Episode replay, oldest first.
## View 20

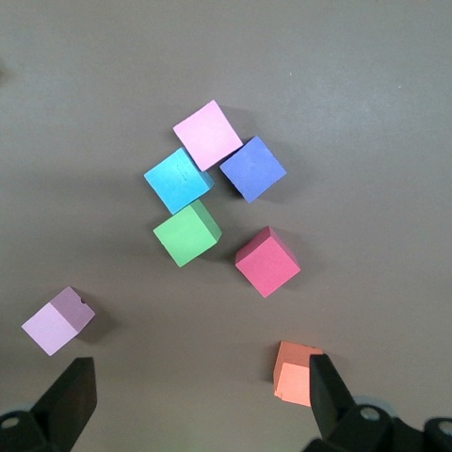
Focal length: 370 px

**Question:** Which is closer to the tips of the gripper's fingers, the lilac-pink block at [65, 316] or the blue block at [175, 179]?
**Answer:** the blue block

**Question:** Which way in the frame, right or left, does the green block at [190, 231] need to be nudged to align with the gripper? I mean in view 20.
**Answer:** right

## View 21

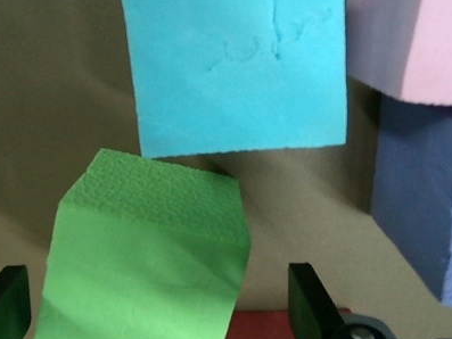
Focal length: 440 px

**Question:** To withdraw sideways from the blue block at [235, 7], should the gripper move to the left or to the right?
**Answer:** left

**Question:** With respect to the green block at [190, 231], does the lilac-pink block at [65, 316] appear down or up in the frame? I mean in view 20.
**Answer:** down

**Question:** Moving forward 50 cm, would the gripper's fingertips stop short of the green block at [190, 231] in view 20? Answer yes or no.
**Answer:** no

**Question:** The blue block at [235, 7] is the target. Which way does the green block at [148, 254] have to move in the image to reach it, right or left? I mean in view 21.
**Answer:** right

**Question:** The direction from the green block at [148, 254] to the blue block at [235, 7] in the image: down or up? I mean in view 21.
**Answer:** up

